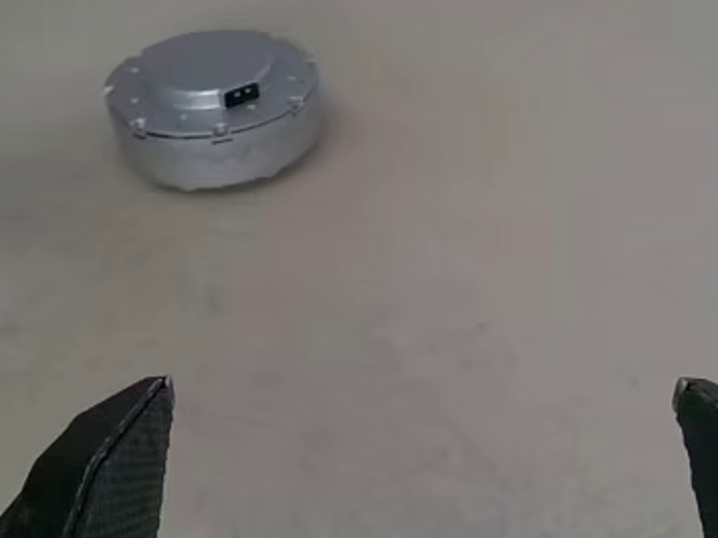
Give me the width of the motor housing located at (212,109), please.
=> around 8.9 cm
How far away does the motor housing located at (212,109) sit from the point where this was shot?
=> around 32.3 cm
